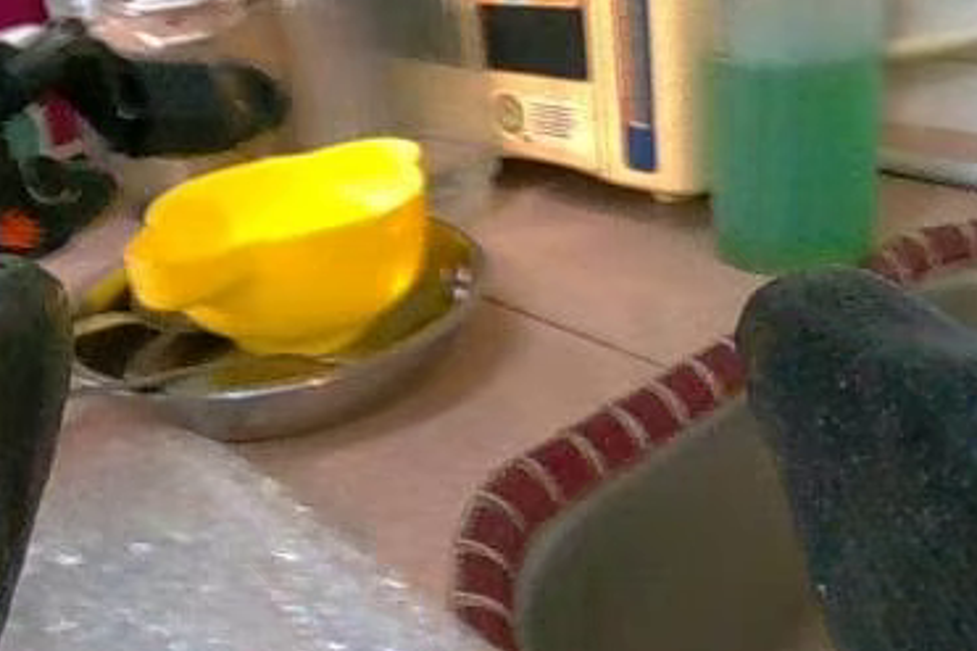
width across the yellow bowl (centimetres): 10
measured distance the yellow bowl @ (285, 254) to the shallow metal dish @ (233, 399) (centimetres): 5
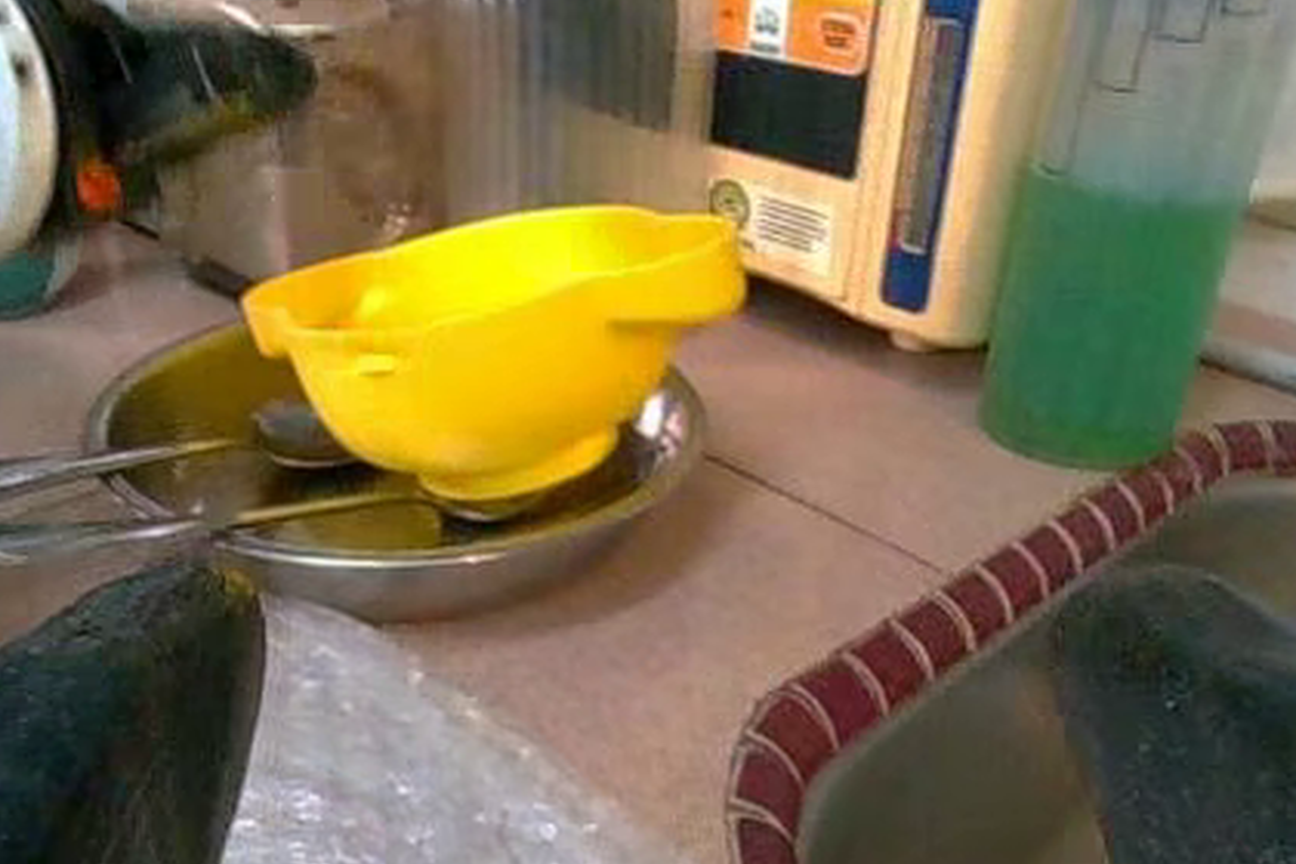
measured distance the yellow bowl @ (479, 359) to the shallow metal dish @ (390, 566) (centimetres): 5
